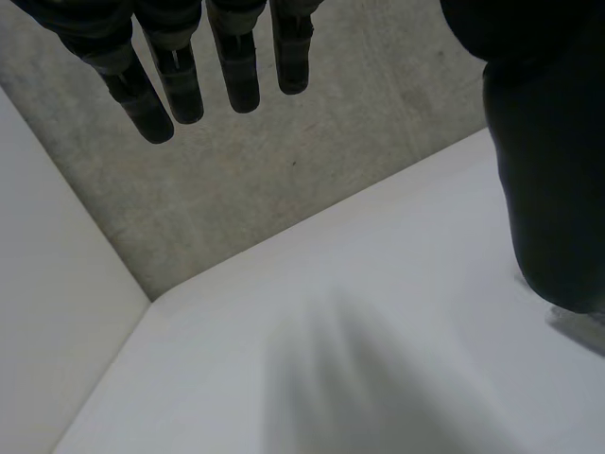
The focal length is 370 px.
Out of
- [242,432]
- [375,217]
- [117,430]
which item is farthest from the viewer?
[375,217]

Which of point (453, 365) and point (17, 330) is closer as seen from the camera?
point (453, 365)

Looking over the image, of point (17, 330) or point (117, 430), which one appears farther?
point (17, 330)

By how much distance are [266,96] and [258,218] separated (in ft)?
0.69

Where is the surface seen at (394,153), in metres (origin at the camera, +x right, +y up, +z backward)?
(0.163, 0.137, -0.664)

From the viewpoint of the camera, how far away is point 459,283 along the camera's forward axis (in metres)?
0.28

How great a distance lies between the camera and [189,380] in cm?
33.9

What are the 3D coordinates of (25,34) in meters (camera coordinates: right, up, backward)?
(-0.427, 0.301, -0.567)

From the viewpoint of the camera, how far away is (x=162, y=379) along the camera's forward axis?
0.37m

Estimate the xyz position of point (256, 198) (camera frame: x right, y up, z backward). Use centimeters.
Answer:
(-8.3, 5.7, -66.3)

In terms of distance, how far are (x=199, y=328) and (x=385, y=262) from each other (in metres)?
0.23

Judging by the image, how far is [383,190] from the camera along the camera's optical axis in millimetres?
606

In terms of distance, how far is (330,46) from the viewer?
23.84 inches

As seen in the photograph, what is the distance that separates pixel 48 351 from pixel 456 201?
0.49 metres

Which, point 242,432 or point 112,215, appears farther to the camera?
point 112,215

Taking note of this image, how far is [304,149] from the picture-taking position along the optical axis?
648 millimetres

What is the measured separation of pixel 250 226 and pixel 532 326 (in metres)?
0.53

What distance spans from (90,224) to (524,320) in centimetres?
63.7

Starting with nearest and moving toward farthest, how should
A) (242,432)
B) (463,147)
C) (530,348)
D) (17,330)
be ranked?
(530,348) < (242,432) < (17,330) < (463,147)

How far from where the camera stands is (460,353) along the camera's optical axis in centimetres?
21.2

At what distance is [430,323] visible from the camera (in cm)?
25.0

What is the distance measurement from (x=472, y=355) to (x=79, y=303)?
1.635 feet

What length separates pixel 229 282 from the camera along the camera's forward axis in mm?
550
